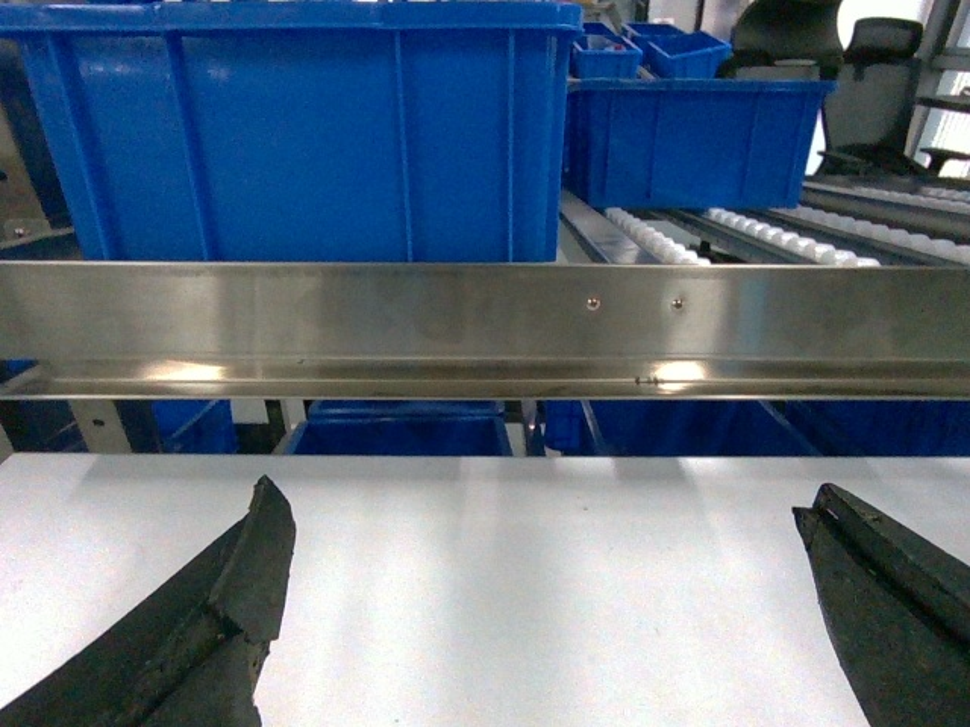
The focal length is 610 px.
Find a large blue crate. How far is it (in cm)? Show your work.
Position in the image: (303, 138)
Edges: (44, 131), (563, 131)
Apparent size = 563 - 44 = 519 px
Actual size ≈ 32.6 cm
Distance = focal length * actual size / apparent size = 610 * 32.6 / 519 = 38.3 cm
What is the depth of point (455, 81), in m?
0.362
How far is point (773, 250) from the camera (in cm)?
69.5
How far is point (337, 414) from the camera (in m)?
1.089
